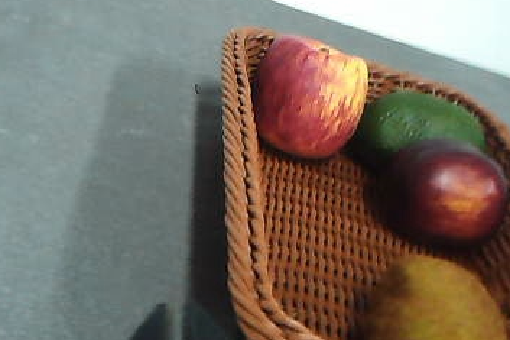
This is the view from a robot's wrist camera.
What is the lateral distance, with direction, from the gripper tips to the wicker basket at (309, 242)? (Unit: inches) right: 2.7
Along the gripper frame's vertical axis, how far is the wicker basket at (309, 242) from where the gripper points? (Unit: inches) down: 3.5
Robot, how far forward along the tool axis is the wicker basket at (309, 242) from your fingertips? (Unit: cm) 20.7
